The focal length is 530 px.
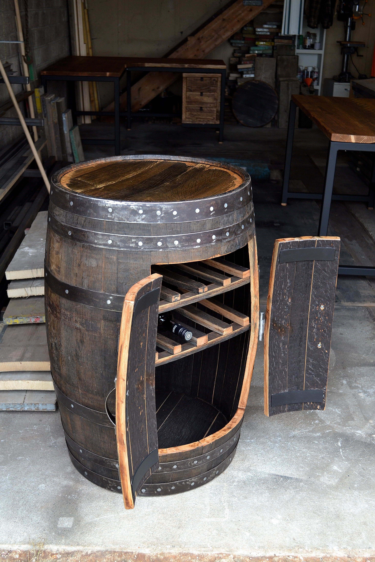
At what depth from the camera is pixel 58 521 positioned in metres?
1.85

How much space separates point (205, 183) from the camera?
192 cm

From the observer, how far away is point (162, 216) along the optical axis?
1.62 meters

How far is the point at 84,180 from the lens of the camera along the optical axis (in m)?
1.94

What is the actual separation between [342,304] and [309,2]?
682 cm

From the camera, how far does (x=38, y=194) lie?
13.8ft

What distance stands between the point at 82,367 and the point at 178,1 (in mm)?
8043

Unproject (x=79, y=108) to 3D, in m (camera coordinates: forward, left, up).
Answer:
(7.91, 1.60, 2.57)

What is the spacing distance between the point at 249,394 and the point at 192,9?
296 inches

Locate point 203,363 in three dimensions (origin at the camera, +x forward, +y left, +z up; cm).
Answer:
(250, -8, -38)

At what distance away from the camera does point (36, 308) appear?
2.69m

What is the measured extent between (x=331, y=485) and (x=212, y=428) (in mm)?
526

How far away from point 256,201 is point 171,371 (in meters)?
2.91

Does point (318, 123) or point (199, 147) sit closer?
point (318, 123)

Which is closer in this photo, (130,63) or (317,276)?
(317,276)

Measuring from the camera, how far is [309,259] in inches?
76.9

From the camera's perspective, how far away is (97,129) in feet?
24.8

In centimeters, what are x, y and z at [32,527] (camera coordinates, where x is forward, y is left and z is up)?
(183, 53, -85)

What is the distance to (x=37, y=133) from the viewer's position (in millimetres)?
4707

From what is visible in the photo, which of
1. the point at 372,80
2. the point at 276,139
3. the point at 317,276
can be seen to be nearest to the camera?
the point at 317,276

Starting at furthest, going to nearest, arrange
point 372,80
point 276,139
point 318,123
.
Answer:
point 276,139, point 372,80, point 318,123

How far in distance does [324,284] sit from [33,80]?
4.25 metres
